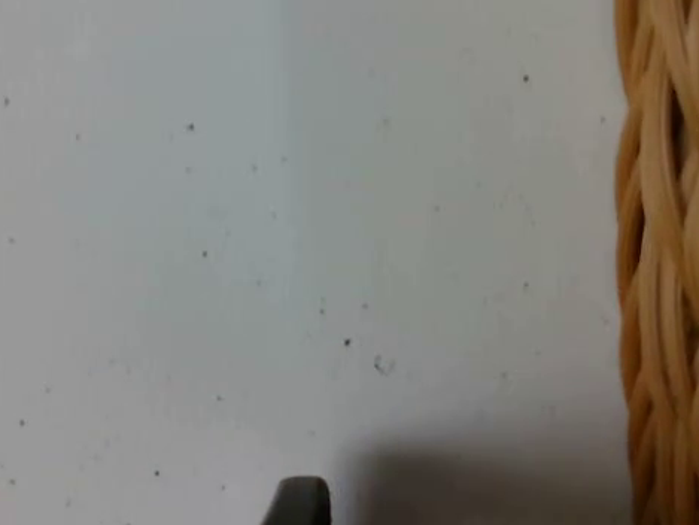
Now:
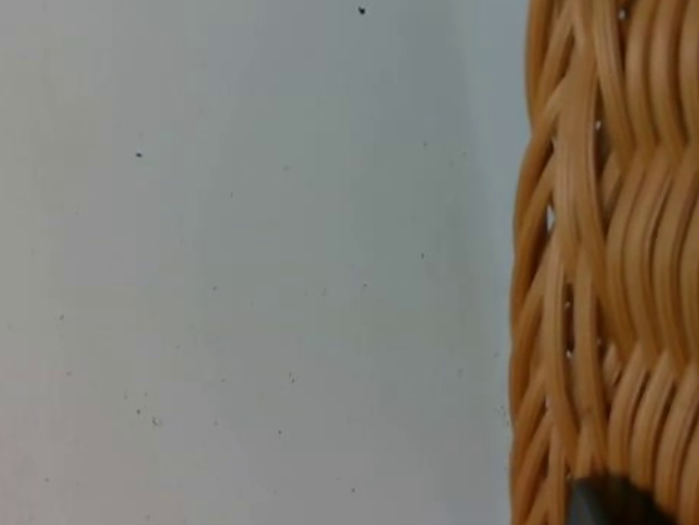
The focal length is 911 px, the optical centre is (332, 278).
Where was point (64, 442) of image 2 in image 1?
[173, 405]
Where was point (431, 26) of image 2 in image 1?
out of view
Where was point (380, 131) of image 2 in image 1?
out of view
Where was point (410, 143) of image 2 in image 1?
out of view
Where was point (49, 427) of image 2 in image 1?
[142, 373]
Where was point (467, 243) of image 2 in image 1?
out of view
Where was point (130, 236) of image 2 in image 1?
out of view
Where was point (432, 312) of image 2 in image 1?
out of view
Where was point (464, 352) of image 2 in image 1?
out of view
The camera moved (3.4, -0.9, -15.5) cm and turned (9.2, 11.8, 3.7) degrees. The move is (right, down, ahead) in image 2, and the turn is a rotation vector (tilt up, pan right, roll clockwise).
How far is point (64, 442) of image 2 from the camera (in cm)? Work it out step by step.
In image 1: (173, 405)
Lens distortion: small
Corrected for the turn = (173, 405) rotated by (-9.2, -11.8, -3.7) degrees = (-27, 590)
Disparity in y = 590 - 442 = 148 px
Pixels from centre = 590 - 278 = 312 px
Depth = (focal length × move down - pixels from centre × move ahead) / disparity = (911 × (-0.9) - 312 × (-15.5)) / 148 = (-819.9 - (-4836)) / 148 = 4016.1 / 148 = 27.1 cm
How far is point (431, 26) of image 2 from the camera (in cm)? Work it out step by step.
In image 1: out of view, so can't triangulate
Estimated depth ≈ 32.0 cm
